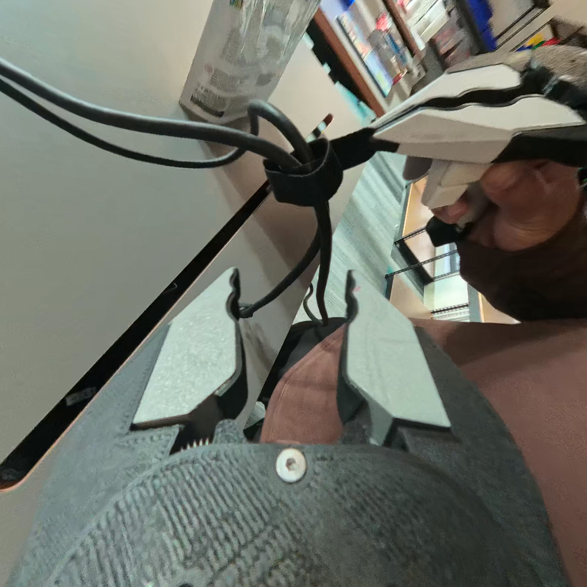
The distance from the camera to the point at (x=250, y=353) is 34 cm.
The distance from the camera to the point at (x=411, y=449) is 6 cm.
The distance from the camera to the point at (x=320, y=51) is 87 cm.
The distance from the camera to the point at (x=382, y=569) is 4 cm.
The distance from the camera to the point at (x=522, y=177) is 14 cm.
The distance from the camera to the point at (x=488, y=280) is 26 cm.
